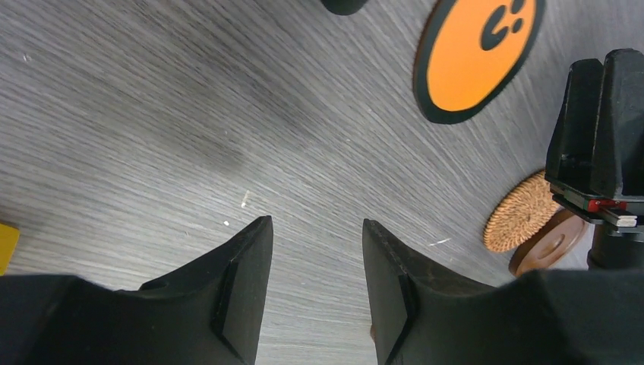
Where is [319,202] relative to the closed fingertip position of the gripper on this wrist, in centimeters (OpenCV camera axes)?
(0.2, -0.7, 4.8)

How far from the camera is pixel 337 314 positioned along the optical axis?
284 millimetres

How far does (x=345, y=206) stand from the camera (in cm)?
20.9

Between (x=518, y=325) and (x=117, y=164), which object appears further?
(x=117, y=164)

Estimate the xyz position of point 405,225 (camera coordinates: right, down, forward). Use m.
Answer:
(0.063, 0.032, 0.248)

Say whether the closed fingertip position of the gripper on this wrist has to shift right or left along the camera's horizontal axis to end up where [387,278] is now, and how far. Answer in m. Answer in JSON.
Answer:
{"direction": "right", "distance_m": 0.021}

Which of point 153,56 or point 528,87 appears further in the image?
point 528,87

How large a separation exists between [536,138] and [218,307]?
10.71 inches

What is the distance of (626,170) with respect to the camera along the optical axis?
17.9 centimetres

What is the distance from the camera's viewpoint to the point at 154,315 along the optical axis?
0.046 meters

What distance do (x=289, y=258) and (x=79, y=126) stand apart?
0.137 metres

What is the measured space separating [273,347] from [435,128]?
0.214m

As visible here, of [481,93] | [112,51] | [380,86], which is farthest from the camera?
[481,93]

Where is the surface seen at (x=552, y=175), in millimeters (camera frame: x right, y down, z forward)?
(166, -6, 234)

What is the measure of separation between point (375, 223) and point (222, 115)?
8.0 cm

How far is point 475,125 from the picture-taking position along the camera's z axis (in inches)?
8.51

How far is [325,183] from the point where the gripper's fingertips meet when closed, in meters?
0.045

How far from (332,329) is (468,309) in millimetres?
276

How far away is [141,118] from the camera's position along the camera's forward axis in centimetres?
13.0

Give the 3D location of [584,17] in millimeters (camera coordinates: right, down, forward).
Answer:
(161, -102, 199)

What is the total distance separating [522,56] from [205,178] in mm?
195

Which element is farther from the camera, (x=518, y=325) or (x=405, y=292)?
(x=405, y=292)

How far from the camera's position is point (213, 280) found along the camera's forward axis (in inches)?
2.95

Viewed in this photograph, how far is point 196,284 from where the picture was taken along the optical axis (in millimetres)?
73

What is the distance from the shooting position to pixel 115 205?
146mm

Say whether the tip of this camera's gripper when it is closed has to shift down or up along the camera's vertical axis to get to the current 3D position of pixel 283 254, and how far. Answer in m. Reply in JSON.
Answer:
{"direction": "down", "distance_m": 0.027}

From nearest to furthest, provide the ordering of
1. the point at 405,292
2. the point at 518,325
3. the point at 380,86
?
the point at 518,325 → the point at 405,292 → the point at 380,86
